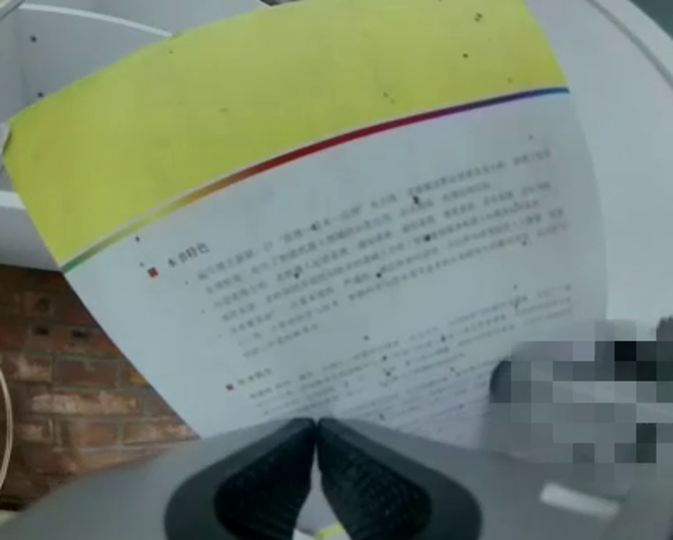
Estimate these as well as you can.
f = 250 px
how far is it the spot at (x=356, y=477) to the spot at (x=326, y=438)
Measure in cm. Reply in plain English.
The distance from the spot at (x=356, y=477) to the spot at (x=326, y=438) is 2.2 cm.

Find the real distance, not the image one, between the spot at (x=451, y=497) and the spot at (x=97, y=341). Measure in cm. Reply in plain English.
Measured point to point, the spot at (x=451, y=497) and the spot at (x=97, y=341) are 55.9 cm apart.

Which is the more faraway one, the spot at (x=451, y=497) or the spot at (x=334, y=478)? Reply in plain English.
Checking the spot at (x=451, y=497) against the spot at (x=334, y=478), the farther from the camera turns out to be the spot at (x=334, y=478).

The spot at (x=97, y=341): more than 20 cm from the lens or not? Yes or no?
yes

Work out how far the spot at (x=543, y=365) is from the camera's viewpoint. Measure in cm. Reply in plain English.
The spot at (x=543, y=365) sits 7.8 cm from the camera.

